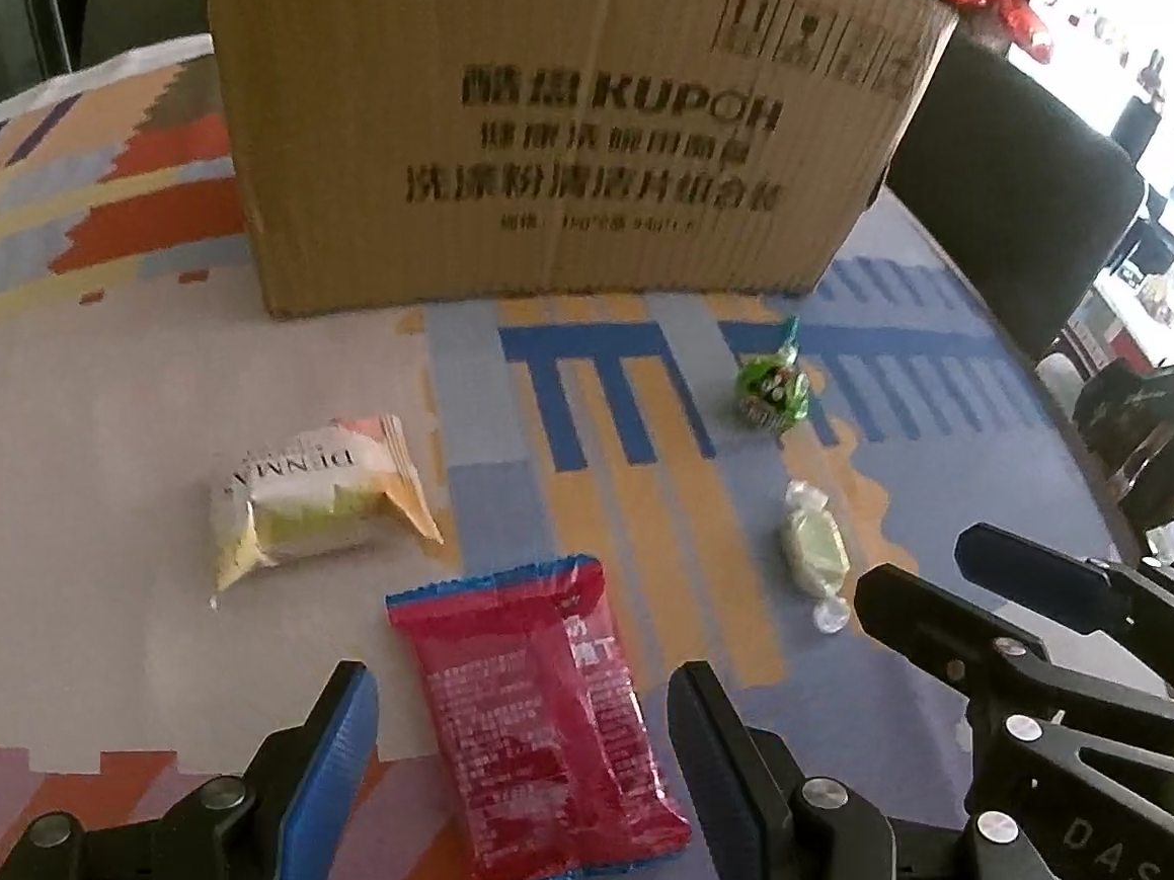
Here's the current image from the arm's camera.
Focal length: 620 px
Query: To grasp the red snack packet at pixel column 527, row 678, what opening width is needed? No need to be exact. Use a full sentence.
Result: To grasp the red snack packet at pixel column 527, row 678, the gripper must open about 5 centimetres.
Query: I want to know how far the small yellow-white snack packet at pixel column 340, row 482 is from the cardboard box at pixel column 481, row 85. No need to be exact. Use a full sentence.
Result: The small yellow-white snack packet at pixel column 340, row 482 and the cardboard box at pixel column 481, row 85 are 11 centimetres apart.
